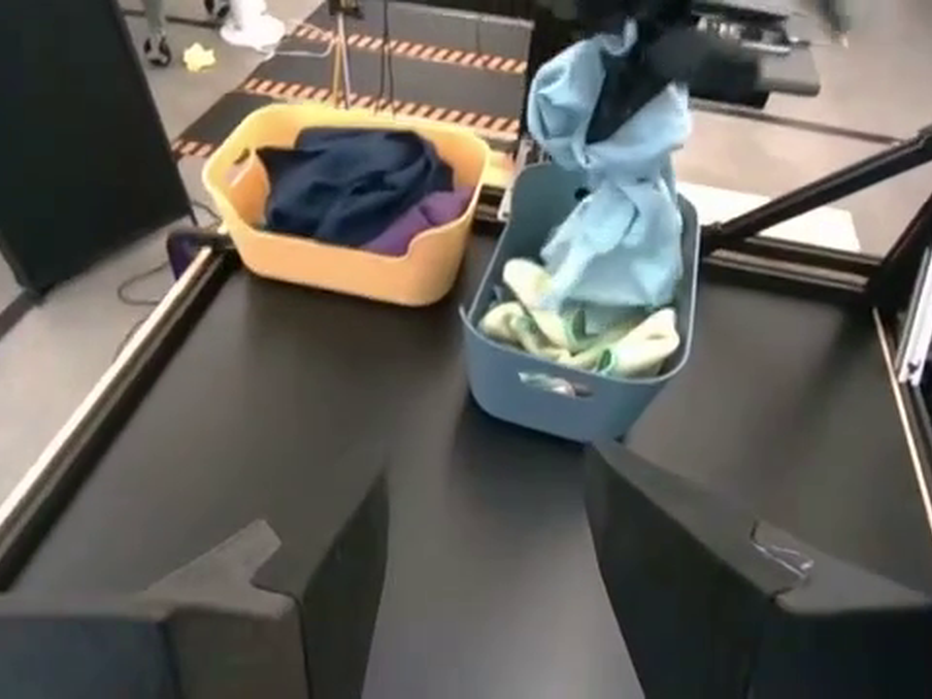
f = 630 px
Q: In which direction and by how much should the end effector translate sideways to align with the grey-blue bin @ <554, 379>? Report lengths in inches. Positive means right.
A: 3
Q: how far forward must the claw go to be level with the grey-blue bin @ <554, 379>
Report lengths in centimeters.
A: 35
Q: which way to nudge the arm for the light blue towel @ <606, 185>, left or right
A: right
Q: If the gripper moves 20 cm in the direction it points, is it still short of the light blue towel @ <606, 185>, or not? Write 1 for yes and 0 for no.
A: 1
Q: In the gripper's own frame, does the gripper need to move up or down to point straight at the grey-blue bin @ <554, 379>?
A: down
